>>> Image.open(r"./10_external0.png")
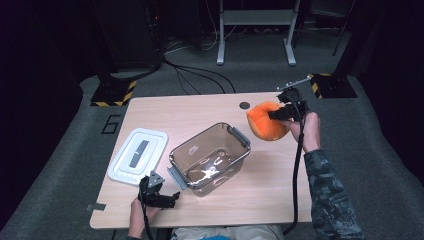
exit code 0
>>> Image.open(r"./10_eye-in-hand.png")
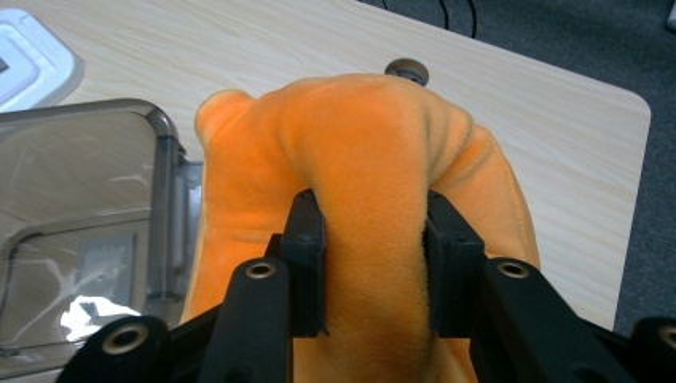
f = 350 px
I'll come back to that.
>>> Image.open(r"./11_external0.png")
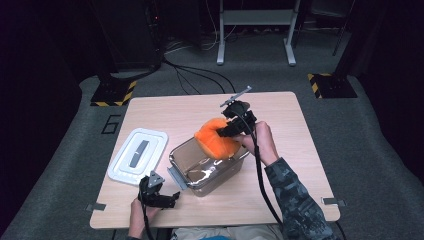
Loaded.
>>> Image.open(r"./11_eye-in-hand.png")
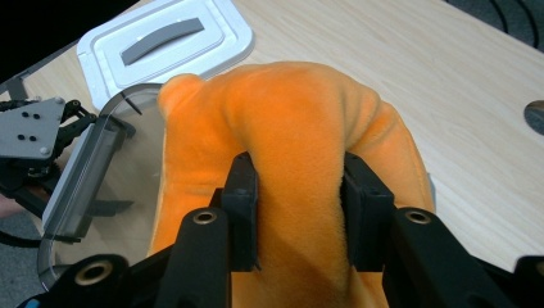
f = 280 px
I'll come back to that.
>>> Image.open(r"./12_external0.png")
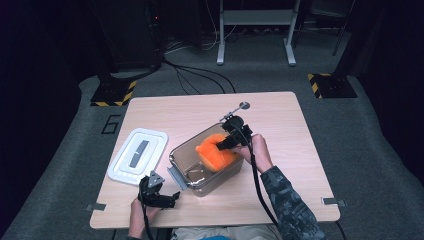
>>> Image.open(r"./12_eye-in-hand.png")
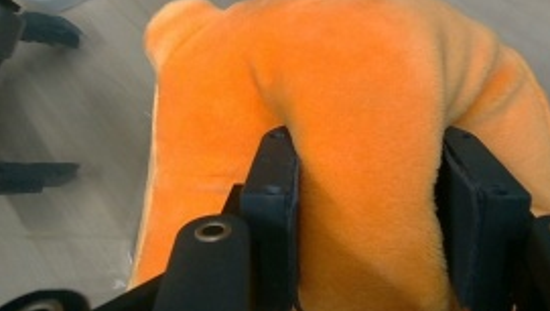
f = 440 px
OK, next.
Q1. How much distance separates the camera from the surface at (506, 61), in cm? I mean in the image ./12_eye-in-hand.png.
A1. 11.8

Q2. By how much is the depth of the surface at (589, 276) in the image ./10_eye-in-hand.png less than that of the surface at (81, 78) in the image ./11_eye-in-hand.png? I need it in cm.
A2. 10.3

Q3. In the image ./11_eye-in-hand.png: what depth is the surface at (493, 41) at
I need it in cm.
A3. 37.1

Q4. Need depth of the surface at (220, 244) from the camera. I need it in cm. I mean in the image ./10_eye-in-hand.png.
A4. 14.3

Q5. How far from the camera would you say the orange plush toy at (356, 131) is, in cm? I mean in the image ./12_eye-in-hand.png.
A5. 8.5

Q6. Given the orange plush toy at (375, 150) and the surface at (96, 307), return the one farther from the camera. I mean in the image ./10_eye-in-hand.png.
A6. surface at (96, 307)

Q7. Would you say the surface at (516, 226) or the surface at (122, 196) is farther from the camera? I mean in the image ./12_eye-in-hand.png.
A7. surface at (122, 196)

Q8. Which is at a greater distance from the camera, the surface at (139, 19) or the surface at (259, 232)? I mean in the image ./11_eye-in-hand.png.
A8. surface at (139, 19)

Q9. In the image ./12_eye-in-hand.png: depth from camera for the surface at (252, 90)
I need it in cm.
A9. 12.1

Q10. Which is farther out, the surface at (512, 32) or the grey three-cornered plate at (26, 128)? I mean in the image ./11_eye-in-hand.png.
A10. surface at (512, 32)

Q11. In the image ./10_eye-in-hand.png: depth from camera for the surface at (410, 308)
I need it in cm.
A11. 8.4

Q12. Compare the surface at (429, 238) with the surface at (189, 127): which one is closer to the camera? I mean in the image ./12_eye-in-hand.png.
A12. surface at (429, 238)

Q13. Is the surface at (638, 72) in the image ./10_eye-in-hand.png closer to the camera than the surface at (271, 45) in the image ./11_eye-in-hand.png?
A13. No

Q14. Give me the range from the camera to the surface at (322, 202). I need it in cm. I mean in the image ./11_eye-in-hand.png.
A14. 8.3

